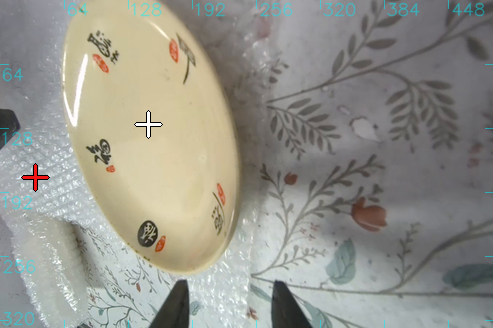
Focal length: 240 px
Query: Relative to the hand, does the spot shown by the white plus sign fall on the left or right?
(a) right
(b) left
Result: (b)
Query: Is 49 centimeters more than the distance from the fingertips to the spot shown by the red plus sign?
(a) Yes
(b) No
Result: (a)
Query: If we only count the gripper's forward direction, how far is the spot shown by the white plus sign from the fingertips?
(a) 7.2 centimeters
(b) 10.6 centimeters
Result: (a)
